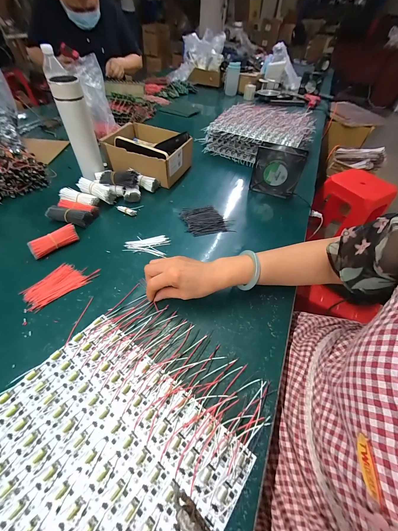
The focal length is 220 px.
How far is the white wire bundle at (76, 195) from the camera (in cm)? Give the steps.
Endpoints: (58, 193), (99, 200)
Real span ≈ 10.3 cm
Span in the image = √((99 - 58)² + (200 - 193)²) = 42 px
Depth = focal length × real span / span in the image = 220 × 10.3 / 42 = 54.0 cm
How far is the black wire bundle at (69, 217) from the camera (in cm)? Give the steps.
Endpoints: (46, 211), (92, 221)
Real span ≈ 11.0 cm
Span in the image = √((92 - 46)² + (221 - 211)²) = 47 px
Depth = focal length × real span / span in the image = 220 × 11.0 / 47 = 51.5 cm
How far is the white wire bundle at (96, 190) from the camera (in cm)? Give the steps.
Endpoints: (78, 181), (116, 198)
Real span ≈ 10.4 cm
Span in the image = √((116 - 78)² + (198 - 181)²) = 42 px
Depth = focal length × real span / span in the image = 220 × 10.4 / 42 = 54.5 cm
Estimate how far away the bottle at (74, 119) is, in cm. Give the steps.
Endpoints: (57, 74), (94, 179)
Real span ≈ 26.7 cm
Span in the image = √((94 - 57)² + (179 - 74)²) = 111 px
Depth = focal length × real span / span in the image = 220 × 26.7 / 111 = 52.9 cm
